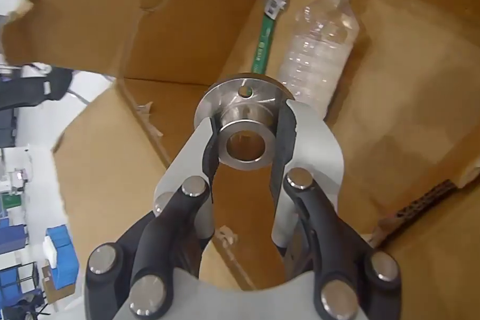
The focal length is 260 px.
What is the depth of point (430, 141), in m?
0.221
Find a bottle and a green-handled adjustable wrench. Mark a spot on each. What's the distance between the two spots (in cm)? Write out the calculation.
Bottle: at (325, 29), depth ≈ 25.5 cm
Green-handled adjustable wrench: at (276, 4), depth ≈ 32.4 cm
Gap in the image plane ≈ 7.2 cm
Depth gap = 32.4 − 25.5 = 6.9 cm
Straight-line distance = √(gap in the image plane² + depth gap²) = √(7.2² + 6.9²) = 10.0 cm
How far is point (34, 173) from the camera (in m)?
4.121
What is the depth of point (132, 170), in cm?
24.2
